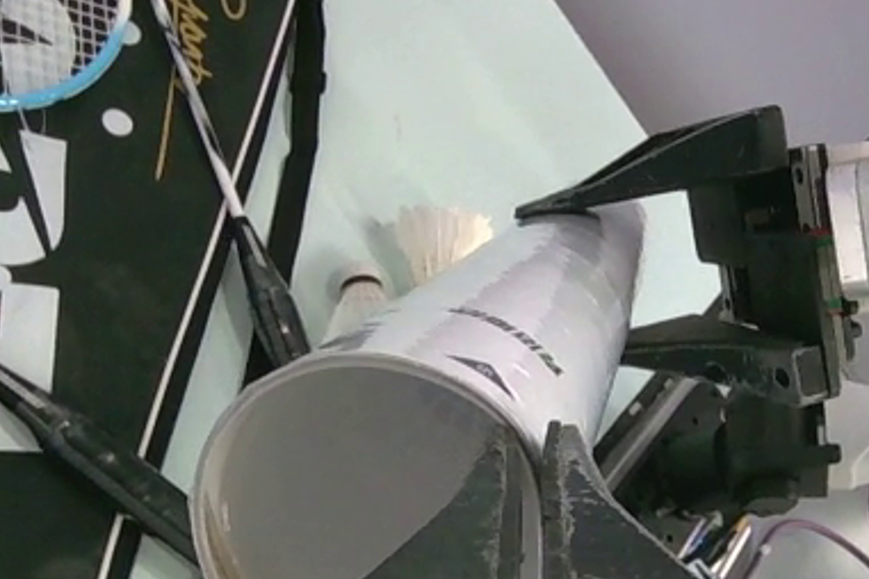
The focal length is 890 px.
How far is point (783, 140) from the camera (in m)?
0.309
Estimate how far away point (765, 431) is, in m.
0.598
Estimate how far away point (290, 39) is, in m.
0.590
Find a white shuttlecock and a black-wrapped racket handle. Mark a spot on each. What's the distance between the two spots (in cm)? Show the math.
White shuttlecock: pixel (434, 235), depth ≈ 57.9 cm
Black-wrapped racket handle: pixel (69, 438), depth ≈ 41.4 cm
Gap across the image ≈ 18.8 cm
Depth gap = 57.9 - 41.4 = 16.5 cm
Total distance = sqrt(gap across the image^2 + depth gap^2) = sqrt(18.8^2 + 16.5^2) = 25.0 cm
